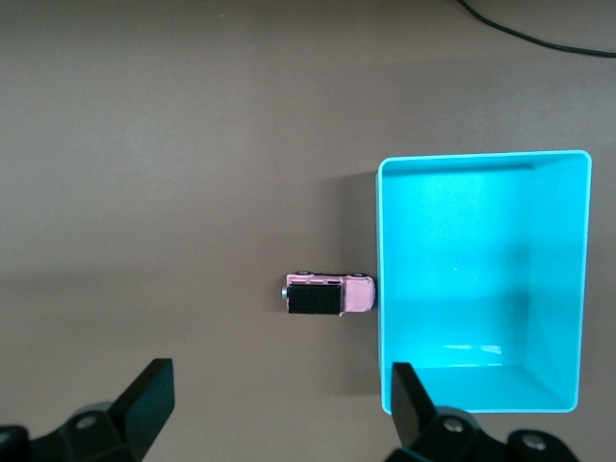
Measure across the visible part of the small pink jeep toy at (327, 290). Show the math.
True span ≈ 5.3 cm
Edge pixels: (327, 313), (328, 274)
Span in pixels = √((328 - 327)² + (313 - 274)²) = 39 px
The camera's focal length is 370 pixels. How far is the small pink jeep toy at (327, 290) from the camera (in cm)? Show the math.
Distance from the camera = focal length · true span / span in pixels = 370 · 5.3 / 39 = 50.3 cm
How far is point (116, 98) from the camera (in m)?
0.53
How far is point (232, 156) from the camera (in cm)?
53.1
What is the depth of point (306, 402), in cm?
57.8
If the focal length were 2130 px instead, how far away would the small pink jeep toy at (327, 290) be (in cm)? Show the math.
Distance from the camera = focal length · true span / span in pixels = 2130 · 5.3 / 39 = 289.5 cm
